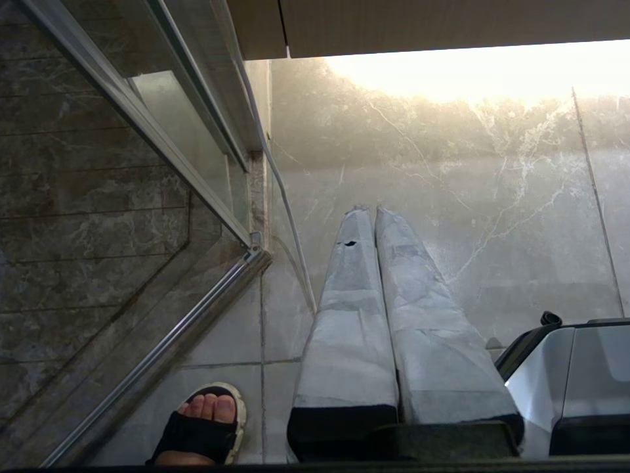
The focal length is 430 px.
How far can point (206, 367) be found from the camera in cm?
54.4

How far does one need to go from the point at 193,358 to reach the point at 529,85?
25.06 inches

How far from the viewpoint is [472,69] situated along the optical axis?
66.1 cm

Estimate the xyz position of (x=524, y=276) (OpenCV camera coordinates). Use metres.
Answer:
(0.285, 0.054, 0.572)

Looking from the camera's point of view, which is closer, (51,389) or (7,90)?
(51,389)

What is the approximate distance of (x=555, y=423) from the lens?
338 millimetres

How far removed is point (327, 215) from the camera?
608mm

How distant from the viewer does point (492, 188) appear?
608mm

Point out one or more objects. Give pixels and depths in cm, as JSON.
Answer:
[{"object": "black sandal", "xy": [203, 423], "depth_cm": 47.9}]

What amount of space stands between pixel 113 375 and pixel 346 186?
39.1 cm

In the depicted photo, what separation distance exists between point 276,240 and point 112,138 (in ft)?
0.92

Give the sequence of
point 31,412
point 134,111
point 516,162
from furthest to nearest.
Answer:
1. point 516,162
2. point 31,412
3. point 134,111

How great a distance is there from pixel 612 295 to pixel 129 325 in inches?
25.26

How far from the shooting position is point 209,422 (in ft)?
1.58

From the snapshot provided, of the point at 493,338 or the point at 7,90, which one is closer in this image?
the point at 493,338

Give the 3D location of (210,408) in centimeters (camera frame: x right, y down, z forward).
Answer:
(-12.3, 20.0, 49.4)

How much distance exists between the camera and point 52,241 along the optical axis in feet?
1.89

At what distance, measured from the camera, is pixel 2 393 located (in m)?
0.52
